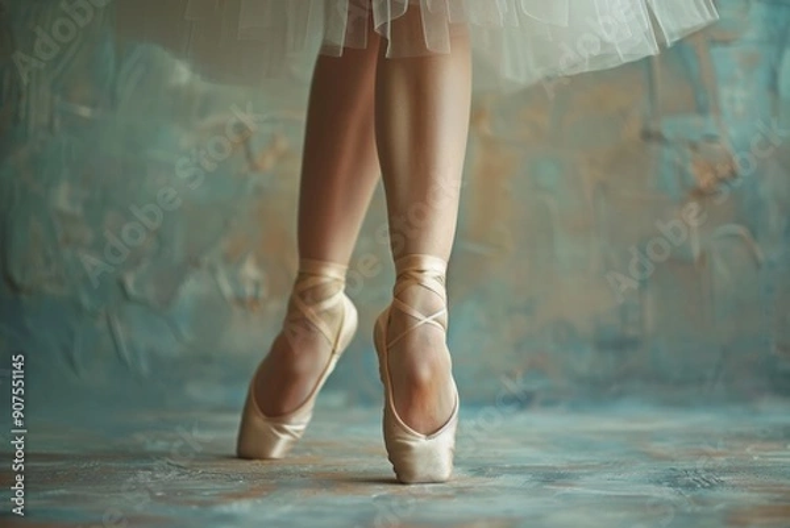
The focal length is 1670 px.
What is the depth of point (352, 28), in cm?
188.1
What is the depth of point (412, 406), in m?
1.833
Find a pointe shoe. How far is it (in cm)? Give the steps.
Pixel: (398, 433)
Edge pixels: (411, 254), (419, 481)
Apparent size = √((419 − 411)² + (481 − 254)²) = 227 px
True size ≈ 24.9 cm
Distance from the camera = focal length × true size / apparent size = 1670 × 24.9 / 227 = 183.2 cm
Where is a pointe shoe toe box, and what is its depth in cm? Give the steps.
Pixel: (420, 452)
Edge pixels: (385, 439), (452, 464)
Apparent size = √((452 − 385)² + (464 − 439)²) = 72 px
True size ≈ 7.8 cm
Distance from the camera = focal length × true size / apparent size = 1670 × 7.8 / 72 = 180.9 cm
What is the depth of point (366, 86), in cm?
201.0
